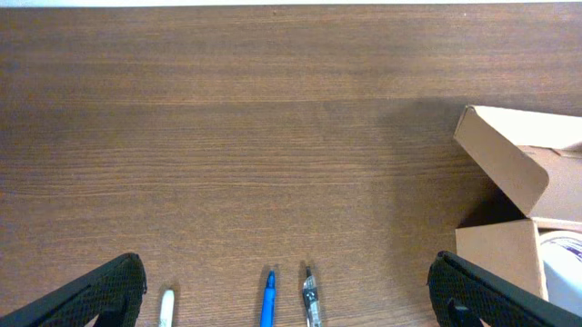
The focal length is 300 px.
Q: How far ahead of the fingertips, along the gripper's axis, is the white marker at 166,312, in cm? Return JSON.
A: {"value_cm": 11.7}
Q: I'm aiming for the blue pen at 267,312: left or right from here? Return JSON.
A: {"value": "left"}
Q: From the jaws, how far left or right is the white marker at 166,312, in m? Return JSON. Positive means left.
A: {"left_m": 0.119}
